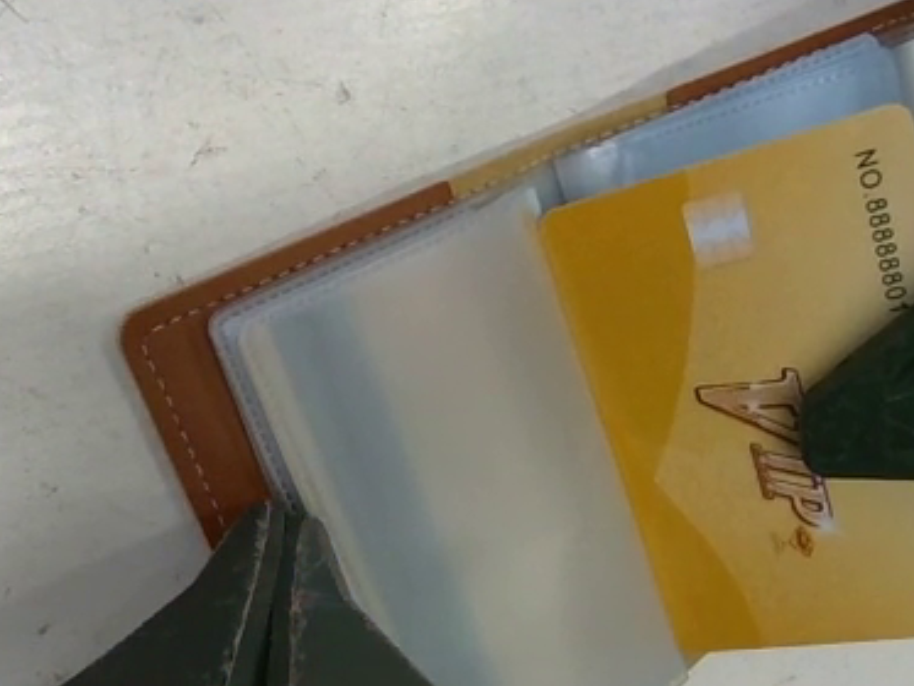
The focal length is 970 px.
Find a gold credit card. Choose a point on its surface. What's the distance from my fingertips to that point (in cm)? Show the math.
Where the fingertips would meet: at (283, 536), depth ≈ 14.9 cm
Gold credit card: at (721, 280), depth ≈ 14.8 cm
Forward = object depth − fingertip depth = 14.8 − 14.9 = -0.1 cm
Right of the fingertips ≈ 6.7 cm
Down from the fingertips ≈ -3.9 cm
Distance = √(forward² + right² + down²) = √((-0.1)² + 6.7² + (-3.9)²) = 7.8 cm
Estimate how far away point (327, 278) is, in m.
0.15
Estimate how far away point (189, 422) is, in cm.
14.7
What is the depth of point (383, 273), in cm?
14.9
